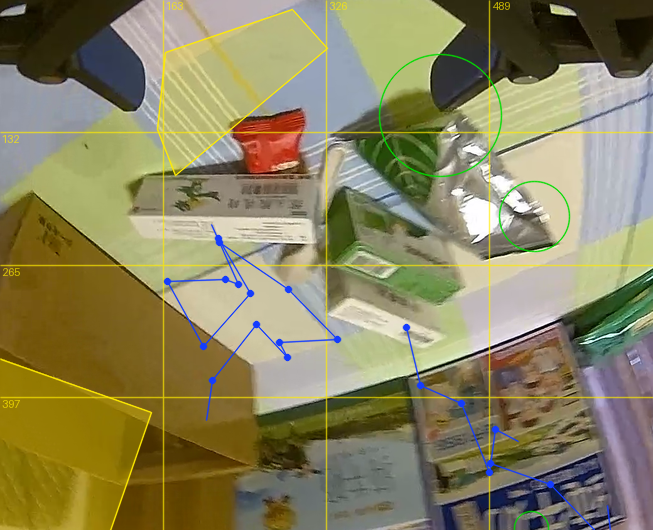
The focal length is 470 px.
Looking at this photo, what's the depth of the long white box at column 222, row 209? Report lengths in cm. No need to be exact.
29
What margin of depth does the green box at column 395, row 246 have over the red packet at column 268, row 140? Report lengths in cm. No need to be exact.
5
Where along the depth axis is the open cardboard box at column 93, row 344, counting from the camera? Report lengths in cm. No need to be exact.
32
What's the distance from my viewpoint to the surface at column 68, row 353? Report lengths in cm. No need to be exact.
29
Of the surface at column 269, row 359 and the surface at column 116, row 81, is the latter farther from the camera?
No
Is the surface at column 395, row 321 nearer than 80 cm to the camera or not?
Yes
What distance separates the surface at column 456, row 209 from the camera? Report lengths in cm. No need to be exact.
32
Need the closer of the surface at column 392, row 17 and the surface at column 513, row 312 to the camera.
surface at column 392, row 17
